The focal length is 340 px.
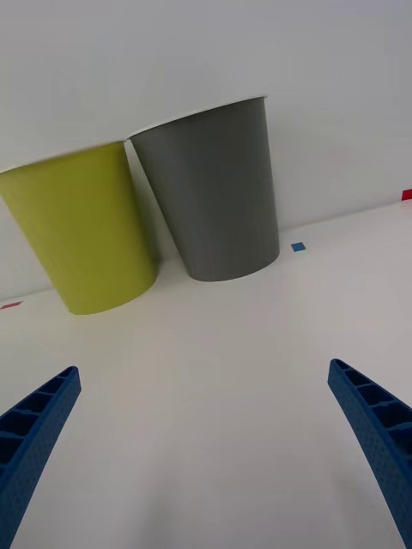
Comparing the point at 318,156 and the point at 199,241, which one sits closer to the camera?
the point at 199,241

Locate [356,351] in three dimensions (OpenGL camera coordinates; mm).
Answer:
(131, -65, -288)

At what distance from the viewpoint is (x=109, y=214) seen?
47.7 cm

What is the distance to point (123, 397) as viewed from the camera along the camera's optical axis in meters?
0.314

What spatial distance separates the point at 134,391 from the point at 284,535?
0.182 meters

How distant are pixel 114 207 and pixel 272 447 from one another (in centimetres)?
37.7

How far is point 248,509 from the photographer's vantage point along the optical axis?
19.1cm

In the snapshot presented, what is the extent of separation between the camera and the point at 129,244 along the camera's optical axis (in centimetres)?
50.9

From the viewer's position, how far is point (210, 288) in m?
0.490

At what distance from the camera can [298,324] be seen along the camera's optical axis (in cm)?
34.8

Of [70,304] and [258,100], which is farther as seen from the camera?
[70,304]

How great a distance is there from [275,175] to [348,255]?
8.61 inches

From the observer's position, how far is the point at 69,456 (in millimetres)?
264

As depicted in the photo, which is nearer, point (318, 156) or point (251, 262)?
point (251, 262)

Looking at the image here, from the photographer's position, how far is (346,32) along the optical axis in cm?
51.1

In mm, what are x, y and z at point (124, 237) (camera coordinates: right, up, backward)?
(-119, 57, -501)

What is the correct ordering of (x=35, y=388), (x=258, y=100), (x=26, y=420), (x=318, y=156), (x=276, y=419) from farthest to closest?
(x=318, y=156) → (x=258, y=100) → (x=35, y=388) → (x=276, y=419) → (x=26, y=420)

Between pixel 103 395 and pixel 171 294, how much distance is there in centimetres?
20.8

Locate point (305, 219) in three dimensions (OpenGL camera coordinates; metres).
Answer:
(0.194, 0.108, -0.644)

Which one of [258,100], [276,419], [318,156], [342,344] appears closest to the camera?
[276,419]

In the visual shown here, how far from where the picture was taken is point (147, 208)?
2.044ft

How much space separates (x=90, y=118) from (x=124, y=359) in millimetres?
419

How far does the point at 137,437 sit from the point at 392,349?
0.720ft
